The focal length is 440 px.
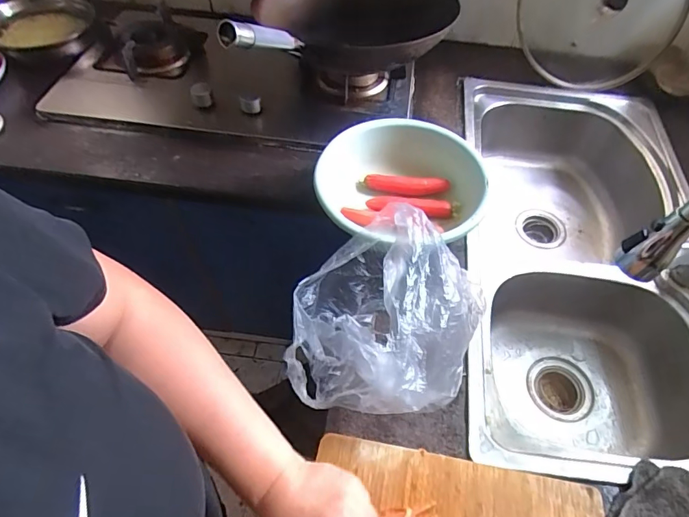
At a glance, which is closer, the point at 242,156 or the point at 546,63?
the point at 242,156

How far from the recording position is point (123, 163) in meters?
0.833

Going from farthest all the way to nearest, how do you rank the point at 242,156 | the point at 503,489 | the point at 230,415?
the point at 242,156
the point at 503,489
the point at 230,415

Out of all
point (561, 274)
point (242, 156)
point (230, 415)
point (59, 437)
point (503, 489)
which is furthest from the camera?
point (242, 156)

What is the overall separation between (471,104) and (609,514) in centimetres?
78.8

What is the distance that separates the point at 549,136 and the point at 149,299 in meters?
0.964

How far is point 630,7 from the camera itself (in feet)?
3.275

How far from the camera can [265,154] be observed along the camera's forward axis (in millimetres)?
853

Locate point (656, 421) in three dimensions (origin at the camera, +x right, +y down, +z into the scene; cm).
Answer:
(53.0, 27.7, 71.6)

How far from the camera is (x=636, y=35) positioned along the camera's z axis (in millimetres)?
1013

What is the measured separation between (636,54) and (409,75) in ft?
1.922

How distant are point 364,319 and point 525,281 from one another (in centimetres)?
29.8

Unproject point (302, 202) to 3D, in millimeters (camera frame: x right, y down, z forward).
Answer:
(-72, -100, 793)

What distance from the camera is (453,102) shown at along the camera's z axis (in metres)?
0.949

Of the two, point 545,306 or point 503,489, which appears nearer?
point 503,489

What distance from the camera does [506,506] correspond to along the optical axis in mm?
480

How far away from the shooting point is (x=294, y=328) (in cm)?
55.4

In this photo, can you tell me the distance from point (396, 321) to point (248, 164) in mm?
506

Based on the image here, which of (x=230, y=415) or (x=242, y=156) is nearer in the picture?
(x=230, y=415)

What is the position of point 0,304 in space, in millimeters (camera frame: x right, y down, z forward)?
(-158, 21, 214)

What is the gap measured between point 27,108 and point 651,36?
137.8cm

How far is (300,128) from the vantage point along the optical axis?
1.072 meters

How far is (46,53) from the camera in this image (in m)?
0.990
